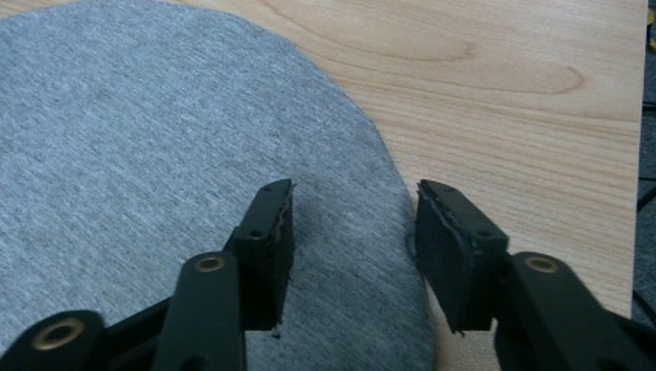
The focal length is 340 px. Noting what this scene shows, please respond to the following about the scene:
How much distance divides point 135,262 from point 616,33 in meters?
0.20

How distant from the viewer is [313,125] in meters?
0.12

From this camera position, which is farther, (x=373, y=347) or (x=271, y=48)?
(x=271, y=48)

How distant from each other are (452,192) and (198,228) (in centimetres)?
8.0

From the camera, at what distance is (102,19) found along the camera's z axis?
0.14 m

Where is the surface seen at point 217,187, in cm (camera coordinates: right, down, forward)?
(-3.8, 0.1, 11.6)

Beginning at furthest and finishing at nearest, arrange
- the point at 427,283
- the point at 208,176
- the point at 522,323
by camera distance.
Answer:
1. the point at 208,176
2. the point at 427,283
3. the point at 522,323

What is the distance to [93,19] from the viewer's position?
0.451 ft

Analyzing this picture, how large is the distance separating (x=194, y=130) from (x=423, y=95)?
0.286 ft

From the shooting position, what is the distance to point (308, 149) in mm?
121

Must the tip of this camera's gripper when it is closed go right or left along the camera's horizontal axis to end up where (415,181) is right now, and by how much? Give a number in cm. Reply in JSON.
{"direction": "right", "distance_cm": 2.2}

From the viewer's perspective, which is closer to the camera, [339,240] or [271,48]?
[339,240]

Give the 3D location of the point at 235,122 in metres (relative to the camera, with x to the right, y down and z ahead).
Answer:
(-0.034, -0.023, 0.125)

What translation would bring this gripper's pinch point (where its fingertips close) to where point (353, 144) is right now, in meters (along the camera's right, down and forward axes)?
(0.001, -0.021, 0.008)

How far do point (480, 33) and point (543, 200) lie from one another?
71 millimetres

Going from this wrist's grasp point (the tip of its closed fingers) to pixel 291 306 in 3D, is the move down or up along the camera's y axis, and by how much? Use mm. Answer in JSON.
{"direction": "down", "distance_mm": 27}

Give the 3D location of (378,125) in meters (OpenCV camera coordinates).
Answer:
(0.019, -0.022, 0.125)

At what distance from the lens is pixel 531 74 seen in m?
0.13

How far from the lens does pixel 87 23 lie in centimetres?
13.7

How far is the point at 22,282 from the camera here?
10.8cm

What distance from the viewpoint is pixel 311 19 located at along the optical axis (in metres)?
0.14

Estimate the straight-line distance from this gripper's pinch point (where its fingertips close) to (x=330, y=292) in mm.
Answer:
29

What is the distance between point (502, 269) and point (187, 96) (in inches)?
4.70

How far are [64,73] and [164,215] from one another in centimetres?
7.5

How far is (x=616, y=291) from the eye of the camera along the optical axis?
106mm

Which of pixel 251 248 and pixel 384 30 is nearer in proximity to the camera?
pixel 251 248

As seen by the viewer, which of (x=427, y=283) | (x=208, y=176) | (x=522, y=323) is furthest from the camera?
(x=208, y=176)
